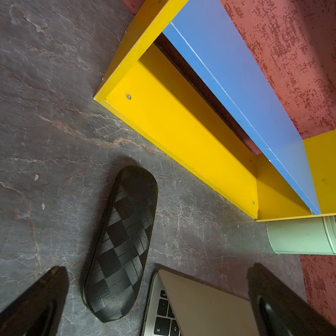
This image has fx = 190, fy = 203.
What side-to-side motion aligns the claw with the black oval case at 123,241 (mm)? 37 mm to the left, more or less.
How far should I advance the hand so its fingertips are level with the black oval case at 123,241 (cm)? 8.4 cm forward.
